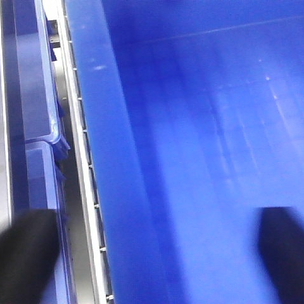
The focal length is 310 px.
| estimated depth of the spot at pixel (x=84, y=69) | 17.0 cm. |
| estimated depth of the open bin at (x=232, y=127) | 29.5 cm. |
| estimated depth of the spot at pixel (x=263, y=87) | 31.0 cm. |
